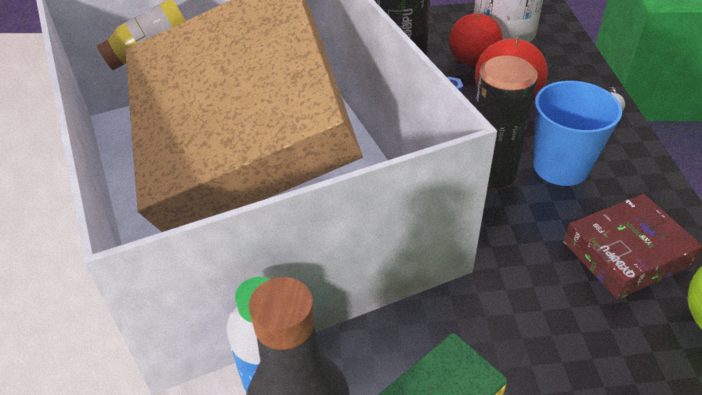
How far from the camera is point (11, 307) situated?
59.0 cm

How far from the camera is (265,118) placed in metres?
0.555

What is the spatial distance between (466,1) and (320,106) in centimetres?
214.5

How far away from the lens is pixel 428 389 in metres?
0.482

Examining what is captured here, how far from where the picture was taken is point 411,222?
51.4 centimetres

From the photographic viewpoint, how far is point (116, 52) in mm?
677

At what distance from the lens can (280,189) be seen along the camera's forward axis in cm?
57.3

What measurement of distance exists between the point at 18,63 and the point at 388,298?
626 millimetres

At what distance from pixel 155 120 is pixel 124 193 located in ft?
0.408

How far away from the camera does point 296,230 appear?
1.523 feet

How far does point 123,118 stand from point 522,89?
46.9cm

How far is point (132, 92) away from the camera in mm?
631

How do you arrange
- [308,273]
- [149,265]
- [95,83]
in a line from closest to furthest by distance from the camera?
[149,265]
[308,273]
[95,83]

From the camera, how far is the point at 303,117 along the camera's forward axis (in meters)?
0.542

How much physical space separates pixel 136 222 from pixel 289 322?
406mm

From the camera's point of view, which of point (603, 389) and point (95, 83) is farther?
point (95, 83)

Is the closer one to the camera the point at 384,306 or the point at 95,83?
the point at 384,306

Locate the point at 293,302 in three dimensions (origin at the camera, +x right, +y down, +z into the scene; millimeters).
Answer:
(-27, 50, 305)

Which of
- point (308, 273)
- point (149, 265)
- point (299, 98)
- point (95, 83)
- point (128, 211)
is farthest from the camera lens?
point (95, 83)

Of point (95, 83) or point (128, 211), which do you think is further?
point (95, 83)

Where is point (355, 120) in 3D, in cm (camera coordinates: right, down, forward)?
(0.5, -9.1, 76.2)

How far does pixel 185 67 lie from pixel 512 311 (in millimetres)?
381

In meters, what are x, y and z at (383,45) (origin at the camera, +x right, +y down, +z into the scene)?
(0.031, -0.147, 0.623)
